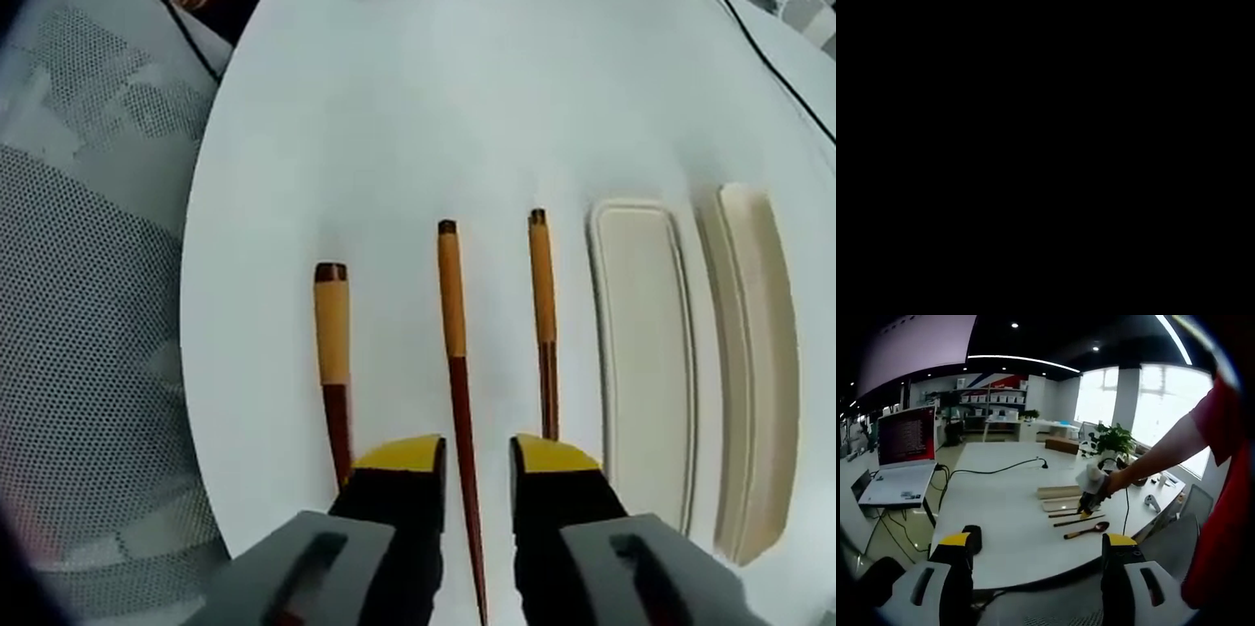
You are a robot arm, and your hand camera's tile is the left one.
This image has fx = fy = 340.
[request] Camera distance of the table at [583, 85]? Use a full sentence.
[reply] The depth of the table at [583, 85] is 163 mm.
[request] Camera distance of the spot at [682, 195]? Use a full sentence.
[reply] The depth of the spot at [682, 195] is 147 mm.
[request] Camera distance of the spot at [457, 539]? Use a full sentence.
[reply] The depth of the spot at [457, 539] is 139 mm.
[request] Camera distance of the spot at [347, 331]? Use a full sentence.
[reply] The depth of the spot at [347, 331] is 155 mm.
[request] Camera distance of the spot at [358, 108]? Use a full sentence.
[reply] The depth of the spot at [358, 108] is 175 mm.
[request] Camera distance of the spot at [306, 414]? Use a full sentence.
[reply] The depth of the spot at [306, 414] is 155 mm.
